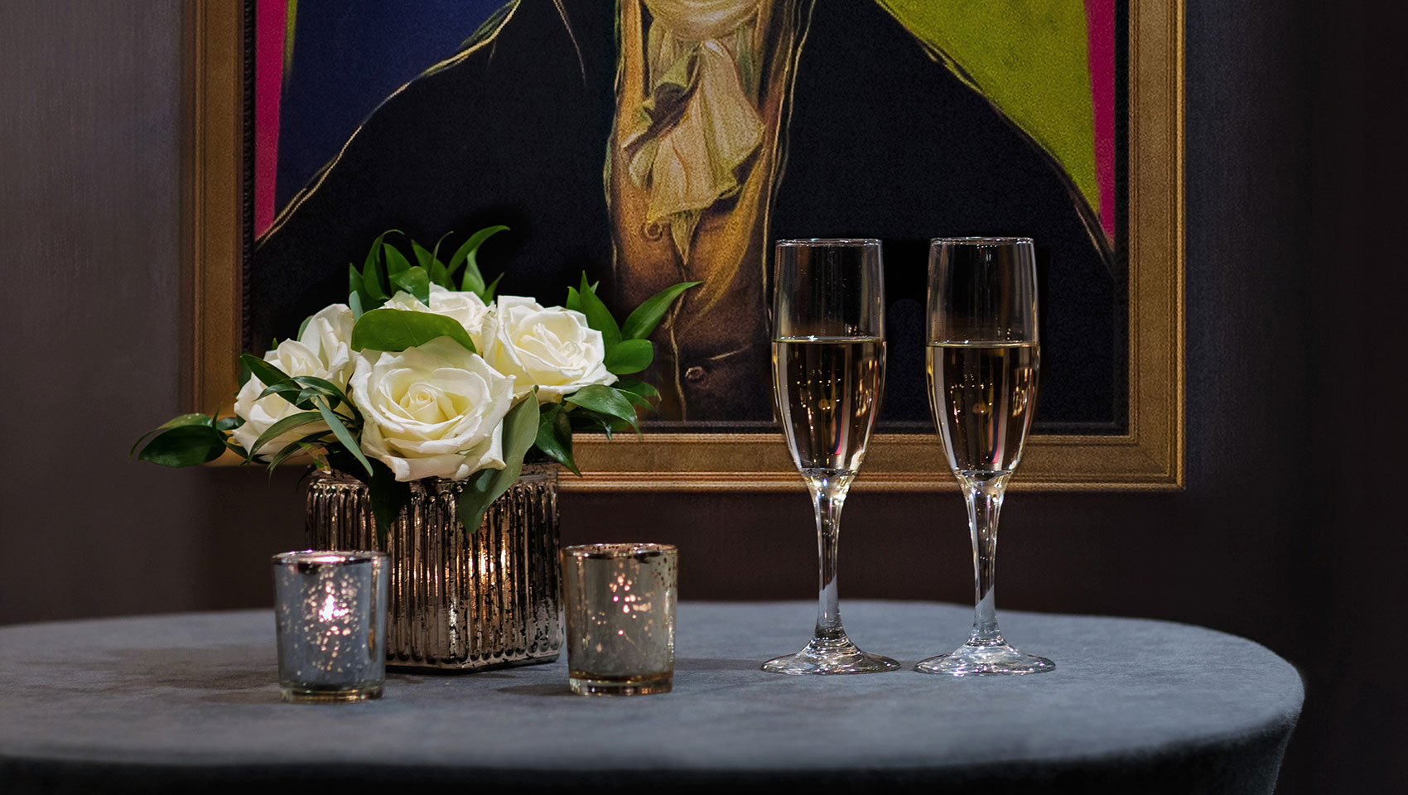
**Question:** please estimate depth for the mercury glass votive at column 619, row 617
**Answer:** roughly 91.7 cm

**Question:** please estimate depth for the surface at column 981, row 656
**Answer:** roughly 99.4 cm

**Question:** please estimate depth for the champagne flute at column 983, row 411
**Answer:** roughly 97.0 cm

